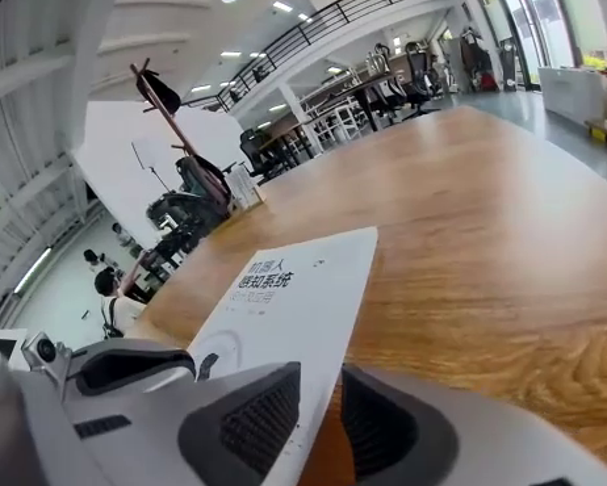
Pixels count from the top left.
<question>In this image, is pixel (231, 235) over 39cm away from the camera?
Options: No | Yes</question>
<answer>Yes</answer>
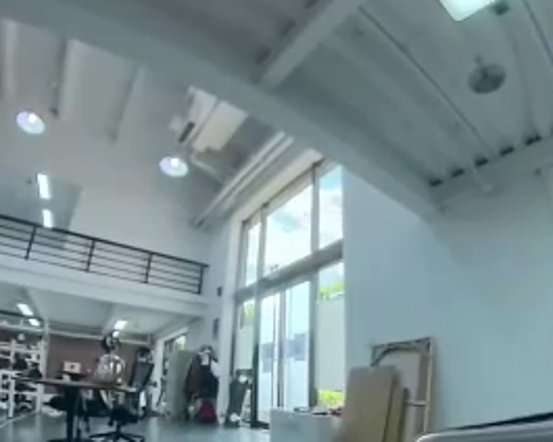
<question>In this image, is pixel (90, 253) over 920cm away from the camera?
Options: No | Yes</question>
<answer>No</answer>
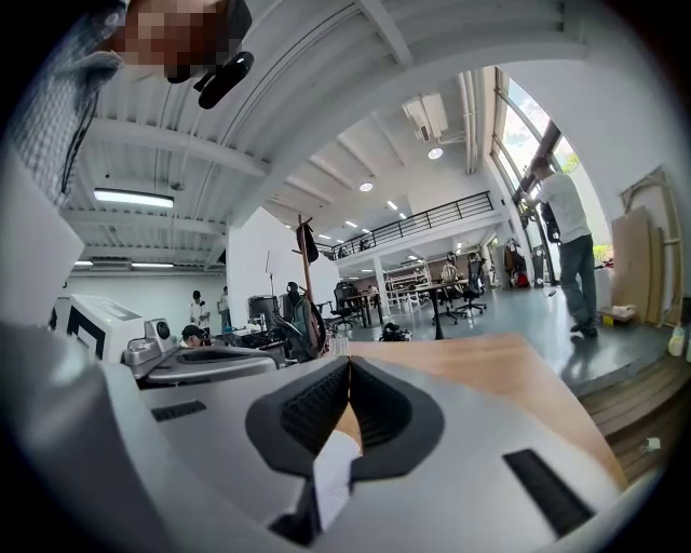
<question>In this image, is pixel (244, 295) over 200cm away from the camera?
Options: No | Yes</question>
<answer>Yes</answer>
